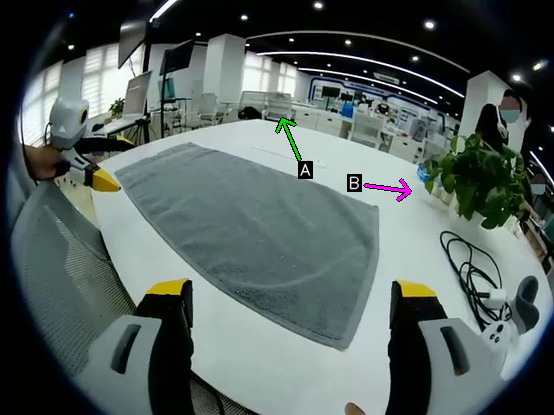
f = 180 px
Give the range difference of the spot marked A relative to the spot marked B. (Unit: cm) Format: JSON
{"answer_cm": 239.4}
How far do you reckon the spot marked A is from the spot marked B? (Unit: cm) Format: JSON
{"answer_cm": 280.3}
